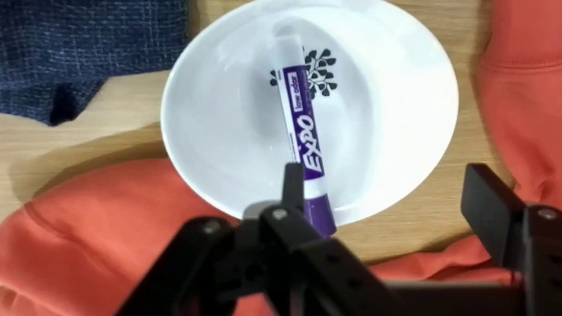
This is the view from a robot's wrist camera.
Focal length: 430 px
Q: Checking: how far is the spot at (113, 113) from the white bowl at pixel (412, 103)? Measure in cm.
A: Roughly 18.9 cm.
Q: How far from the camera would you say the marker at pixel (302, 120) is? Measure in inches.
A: Roughly 9.4 in.
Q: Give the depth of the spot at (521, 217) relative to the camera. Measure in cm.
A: About 12.2 cm.
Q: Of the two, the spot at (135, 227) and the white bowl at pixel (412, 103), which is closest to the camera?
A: It looks like the white bowl at pixel (412, 103) is nearer.
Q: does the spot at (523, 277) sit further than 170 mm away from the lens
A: no
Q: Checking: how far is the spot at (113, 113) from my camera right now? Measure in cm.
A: I'd estimate 28.3 cm.
